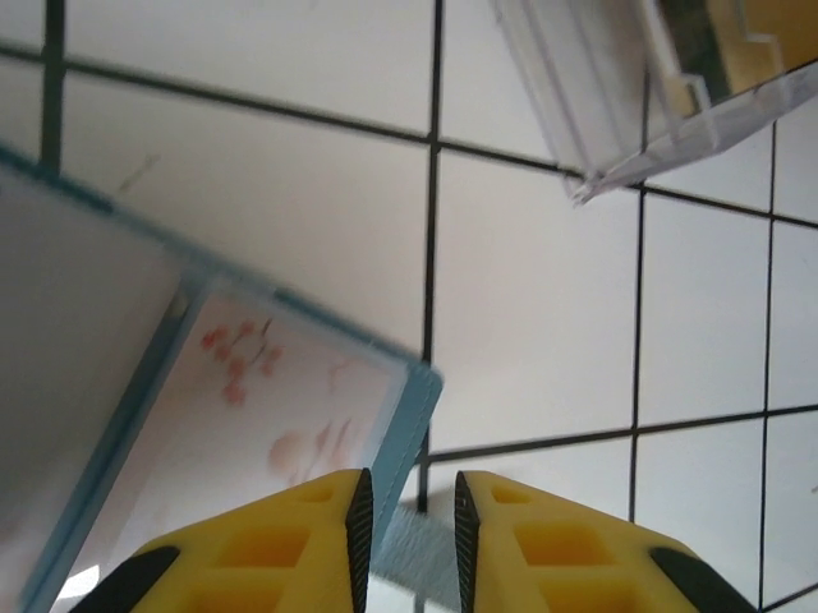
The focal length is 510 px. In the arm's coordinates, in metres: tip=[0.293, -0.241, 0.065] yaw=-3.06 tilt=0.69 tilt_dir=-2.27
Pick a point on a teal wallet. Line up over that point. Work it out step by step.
Teal wallet: pixel (288, 428)
Where the gripper would land: (327, 441)
Error right in the picture ≈ -0.011 m
Error up in the picture ≈ 0.005 m
Picture right, in the arm's axes = (cos(yaw), sin(yaw)) = (cos(-3.06), sin(-3.06)) = (-0.997, -0.082)
Picture up, in the arm's axes = (-sin(yaw), cos(yaw)) = (0.082, -0.997)
Move = error right × picture right + error up × picture up = -0.011 × (-0.997, -0.082) + 0.005 × (0.082, -0.997) = (0.011, -0.004) m
Goal = tip + move = (0.293, -0.241) + (0.011, -0.004) = (0.304, -0.245) m
Distance to move = √(0.011² + (-0.004)²) = 0.012 m
Lined up before the move (within 0.02 m)? 0.012 < 0.02, so yes
